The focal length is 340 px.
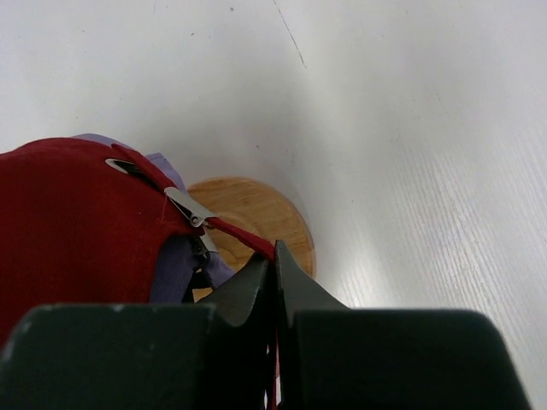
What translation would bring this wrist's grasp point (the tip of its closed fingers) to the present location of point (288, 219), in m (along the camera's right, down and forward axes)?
(0.013, 0.000, 0.148)

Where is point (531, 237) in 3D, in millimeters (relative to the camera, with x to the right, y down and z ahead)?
(194, 28, 249)

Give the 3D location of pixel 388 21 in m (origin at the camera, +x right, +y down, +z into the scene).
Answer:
(0.093, -0.147, 0.272)

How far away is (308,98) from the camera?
292 millimetres

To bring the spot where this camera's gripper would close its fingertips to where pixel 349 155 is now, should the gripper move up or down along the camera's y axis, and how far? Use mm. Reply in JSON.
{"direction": "up", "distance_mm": 56}

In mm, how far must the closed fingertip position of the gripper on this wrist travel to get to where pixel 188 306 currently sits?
117

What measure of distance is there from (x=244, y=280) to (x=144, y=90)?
0.303m

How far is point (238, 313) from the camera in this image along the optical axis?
2.80 inches

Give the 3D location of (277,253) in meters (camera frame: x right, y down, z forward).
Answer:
(0.001, 0.019, 0.124)

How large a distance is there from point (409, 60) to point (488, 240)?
15.7 centimetres

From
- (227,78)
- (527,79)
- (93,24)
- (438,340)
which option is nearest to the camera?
(438,340)

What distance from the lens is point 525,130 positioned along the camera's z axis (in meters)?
0.248

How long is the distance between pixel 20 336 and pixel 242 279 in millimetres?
67

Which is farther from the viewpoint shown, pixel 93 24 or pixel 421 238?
pixel 93 24

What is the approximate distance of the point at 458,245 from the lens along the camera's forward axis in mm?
263

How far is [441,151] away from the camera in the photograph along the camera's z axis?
0.265m

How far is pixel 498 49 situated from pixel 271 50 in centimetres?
18.1

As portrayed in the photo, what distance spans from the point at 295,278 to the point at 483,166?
228 mm

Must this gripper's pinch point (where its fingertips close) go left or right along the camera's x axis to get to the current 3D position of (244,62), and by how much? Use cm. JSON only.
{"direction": "left", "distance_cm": 2.7}

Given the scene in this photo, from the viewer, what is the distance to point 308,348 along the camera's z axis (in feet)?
0.102

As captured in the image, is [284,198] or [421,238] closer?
[421,238]

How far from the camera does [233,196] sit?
31.1 cm

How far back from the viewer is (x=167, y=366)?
0.098 feet

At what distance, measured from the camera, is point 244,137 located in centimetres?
31.0

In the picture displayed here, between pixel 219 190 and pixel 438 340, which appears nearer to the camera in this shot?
pixel 438 340

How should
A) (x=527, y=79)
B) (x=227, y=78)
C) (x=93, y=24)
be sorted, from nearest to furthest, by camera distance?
1. (x=527, y=79)
2. (x=227, y=78)
3. (x=93, y=24)

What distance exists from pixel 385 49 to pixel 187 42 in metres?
0.185
